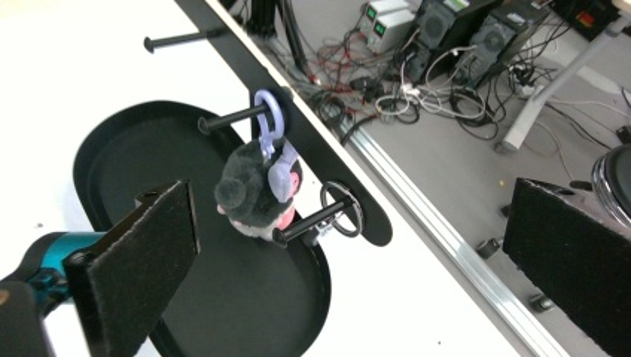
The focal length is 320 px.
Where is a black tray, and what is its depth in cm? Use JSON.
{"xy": [249, 308], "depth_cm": 28.6}
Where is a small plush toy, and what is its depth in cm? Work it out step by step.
Pixel: (256, 188)
Edge pixels: (221, 178), (294, 193)
Apparent size = sqrt((294 - 221)^2 + (193 - 178)^2) = 75 px
Actual size: about 4.6 cm
Distance from the camera = focal length * actual size / apparent size = 320 * 4.6 / 75 = 19.6 cm
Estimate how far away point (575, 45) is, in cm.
206.0
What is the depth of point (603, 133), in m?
1.629
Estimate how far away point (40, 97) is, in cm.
36.0
